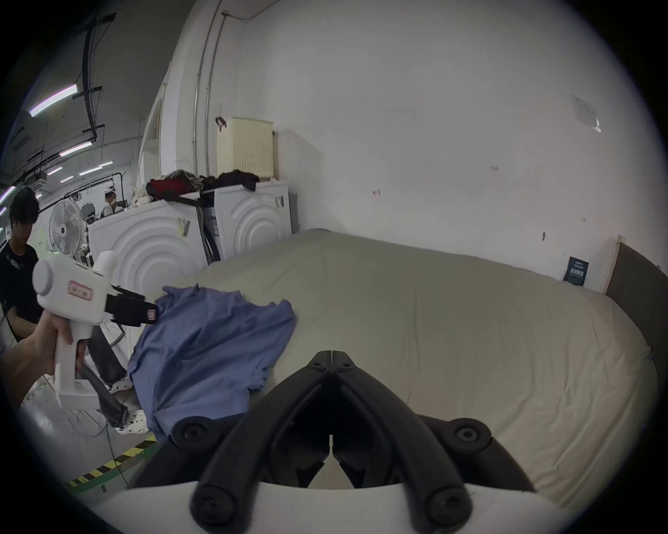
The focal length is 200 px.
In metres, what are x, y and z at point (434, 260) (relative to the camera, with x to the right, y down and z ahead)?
(0.433, -0.031, 0.784)

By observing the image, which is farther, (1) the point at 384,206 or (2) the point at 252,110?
(2) the point at 252,110

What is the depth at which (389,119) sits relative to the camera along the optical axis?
873 millimetres

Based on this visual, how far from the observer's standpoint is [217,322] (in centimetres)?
42.7

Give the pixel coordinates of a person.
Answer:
(17, 260)

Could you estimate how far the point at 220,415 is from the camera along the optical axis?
21.9cm

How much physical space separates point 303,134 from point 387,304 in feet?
4.31

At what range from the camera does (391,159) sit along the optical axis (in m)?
0.96

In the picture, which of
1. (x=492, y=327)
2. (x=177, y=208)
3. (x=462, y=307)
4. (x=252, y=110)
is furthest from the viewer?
(x=252, y=110)

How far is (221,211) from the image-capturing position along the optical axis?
0.89 meters

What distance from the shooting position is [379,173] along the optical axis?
103.6 centimetres

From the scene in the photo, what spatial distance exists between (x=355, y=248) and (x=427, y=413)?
2.557ft

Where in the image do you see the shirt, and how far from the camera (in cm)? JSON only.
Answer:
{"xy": [210, 344], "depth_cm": 36.7}

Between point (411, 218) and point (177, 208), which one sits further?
point (411, 218)

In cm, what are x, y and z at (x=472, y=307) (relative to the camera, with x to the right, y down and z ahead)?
(38.5, 11.3, 45.7)

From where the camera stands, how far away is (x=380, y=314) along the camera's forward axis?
1.524ft

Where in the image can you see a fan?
(65, 227)

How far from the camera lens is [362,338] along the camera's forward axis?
0.40 m

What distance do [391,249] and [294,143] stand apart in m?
1.08

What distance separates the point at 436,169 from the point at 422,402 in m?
1.02
